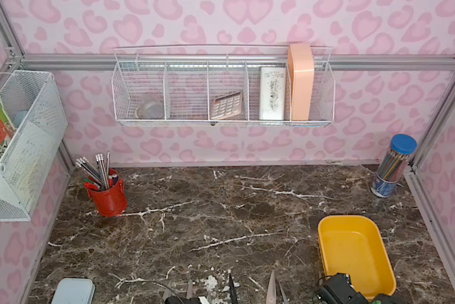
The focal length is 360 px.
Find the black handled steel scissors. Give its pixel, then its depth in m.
(190, 299), 0.775 m
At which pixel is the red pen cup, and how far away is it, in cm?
(112, 201), 111.0 cm
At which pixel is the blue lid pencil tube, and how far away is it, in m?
(395, 164), 1.034 m
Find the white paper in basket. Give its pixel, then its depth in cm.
(27, 151), 86.6 cm
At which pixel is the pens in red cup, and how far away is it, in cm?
(101, 176), 106.8 cm
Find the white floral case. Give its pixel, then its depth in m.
(272, 79), 0.939 m
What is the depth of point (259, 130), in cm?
118.0
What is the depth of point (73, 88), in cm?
105.9
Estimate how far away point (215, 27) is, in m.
0.925
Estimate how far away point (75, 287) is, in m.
0.939
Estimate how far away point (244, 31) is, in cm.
93.6
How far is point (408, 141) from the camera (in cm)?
100.7
